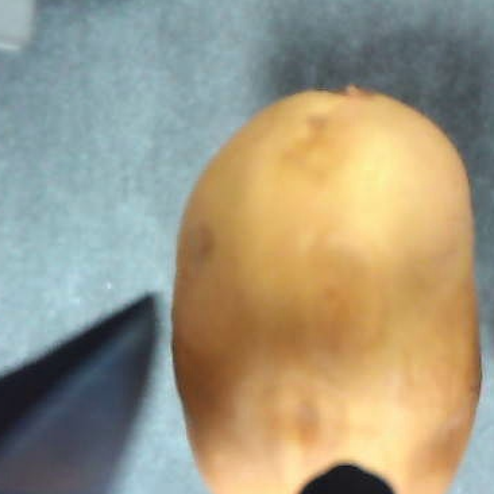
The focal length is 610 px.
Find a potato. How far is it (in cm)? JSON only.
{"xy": [328, 298], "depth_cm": 9.3}
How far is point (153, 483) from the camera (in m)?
0.173
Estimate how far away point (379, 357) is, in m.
0.092
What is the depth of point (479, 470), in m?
0.159
